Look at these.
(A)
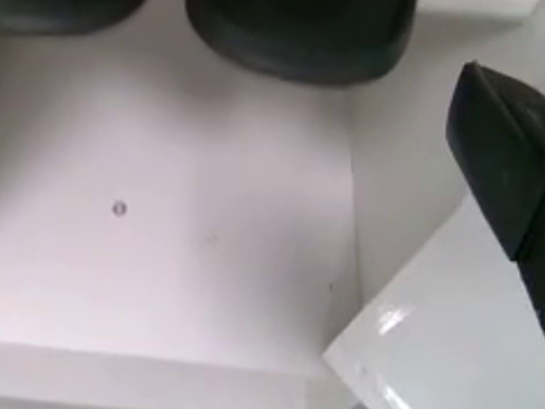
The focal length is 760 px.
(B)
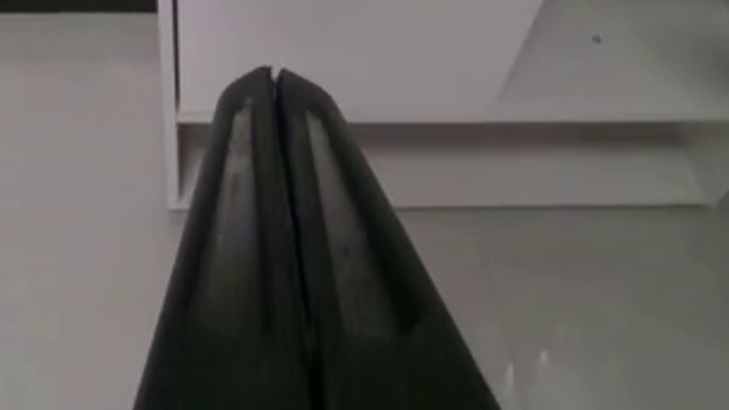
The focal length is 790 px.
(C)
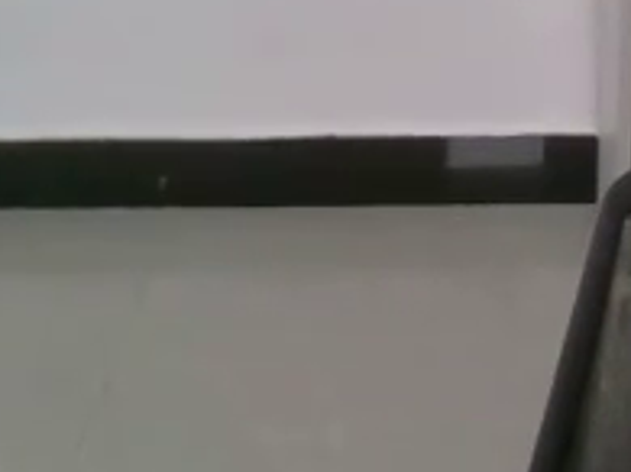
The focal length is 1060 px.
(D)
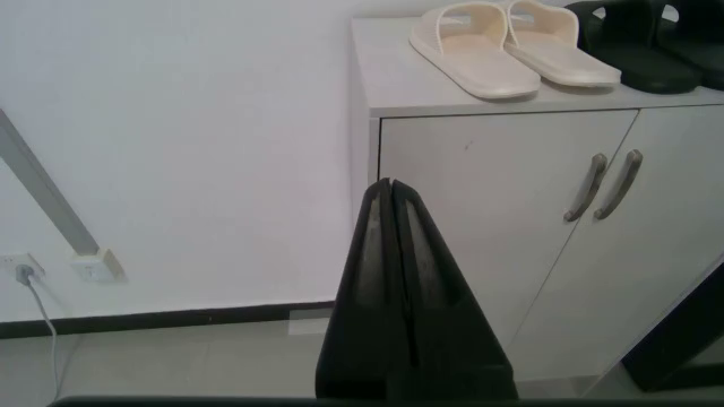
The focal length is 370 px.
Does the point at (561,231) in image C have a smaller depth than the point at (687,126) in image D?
nope
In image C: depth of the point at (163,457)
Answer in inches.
28.4 inches
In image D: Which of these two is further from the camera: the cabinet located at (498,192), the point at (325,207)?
the point at (325,207)
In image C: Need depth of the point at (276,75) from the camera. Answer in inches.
31.9 inches
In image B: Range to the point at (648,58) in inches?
24.8 inches
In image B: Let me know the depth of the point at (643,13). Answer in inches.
25.7 inches
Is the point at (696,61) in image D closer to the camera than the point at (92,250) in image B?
yep
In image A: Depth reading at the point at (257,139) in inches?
16.9 inches
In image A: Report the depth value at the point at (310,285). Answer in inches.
15.8 inches
